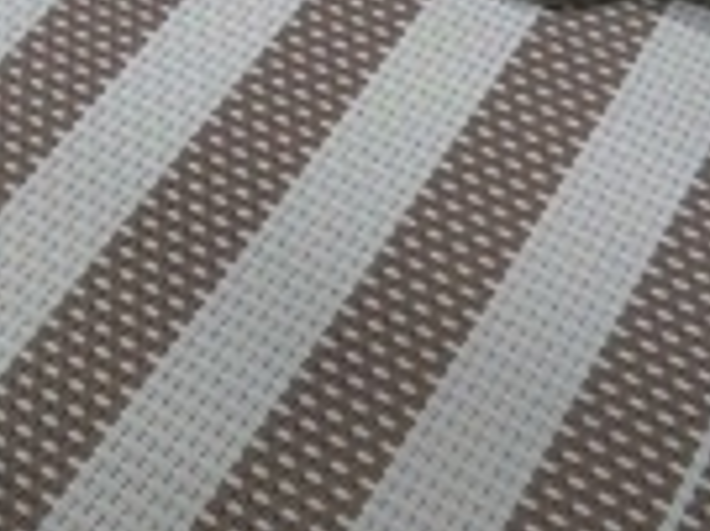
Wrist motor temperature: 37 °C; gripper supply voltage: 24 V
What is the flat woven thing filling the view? Probably a placemat
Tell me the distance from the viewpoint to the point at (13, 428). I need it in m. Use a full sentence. The camera depth at the point at (13, 428) is 0.101 meters.
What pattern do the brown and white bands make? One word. Stripes
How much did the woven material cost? Can't tell from the photo
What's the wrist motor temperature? 37 °C
